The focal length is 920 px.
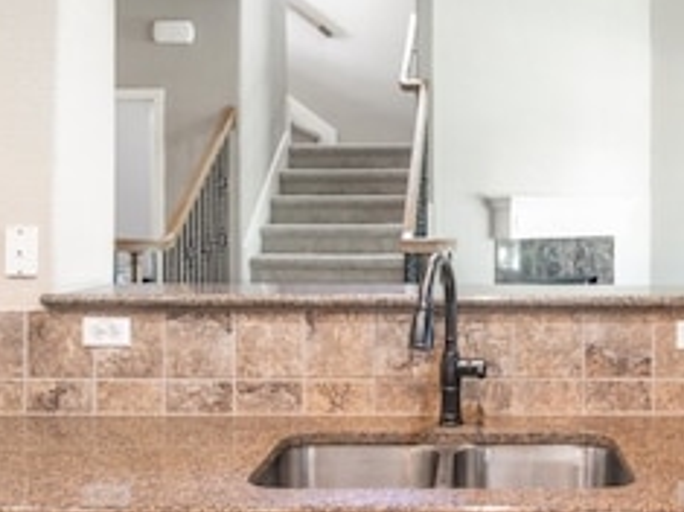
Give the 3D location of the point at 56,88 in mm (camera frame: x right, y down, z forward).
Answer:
(-630, -384, 2190)

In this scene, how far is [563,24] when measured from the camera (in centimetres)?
486

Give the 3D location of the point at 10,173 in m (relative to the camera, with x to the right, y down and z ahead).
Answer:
(-0.73, -0.19, 2.21)

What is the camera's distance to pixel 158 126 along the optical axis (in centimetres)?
537

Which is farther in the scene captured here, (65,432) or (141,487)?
(65,432)

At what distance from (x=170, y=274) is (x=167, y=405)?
261cm

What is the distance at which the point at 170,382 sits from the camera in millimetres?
2171

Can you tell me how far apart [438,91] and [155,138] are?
5.36 ft

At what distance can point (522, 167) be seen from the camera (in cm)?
488

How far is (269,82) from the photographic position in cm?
612

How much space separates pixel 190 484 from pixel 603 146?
3.79 m

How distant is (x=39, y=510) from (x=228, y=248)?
3.70 meters

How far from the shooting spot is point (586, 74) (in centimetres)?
485

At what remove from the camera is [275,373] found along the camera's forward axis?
84.1 inches

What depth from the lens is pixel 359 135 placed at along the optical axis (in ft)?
27.0

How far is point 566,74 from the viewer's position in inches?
191

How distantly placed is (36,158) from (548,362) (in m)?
1.25

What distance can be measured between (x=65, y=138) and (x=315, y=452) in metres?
0.93

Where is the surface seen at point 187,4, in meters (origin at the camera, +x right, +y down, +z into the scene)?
(-0.84, -1.43, 5.31)
